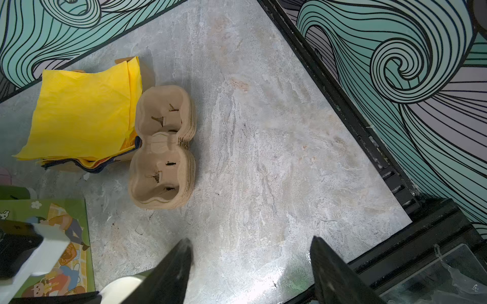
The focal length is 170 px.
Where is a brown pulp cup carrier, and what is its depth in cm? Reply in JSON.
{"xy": [163, 165], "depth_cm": 34.2}
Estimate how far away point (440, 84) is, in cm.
24.5
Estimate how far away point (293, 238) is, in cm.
32.8
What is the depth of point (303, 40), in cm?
43.7
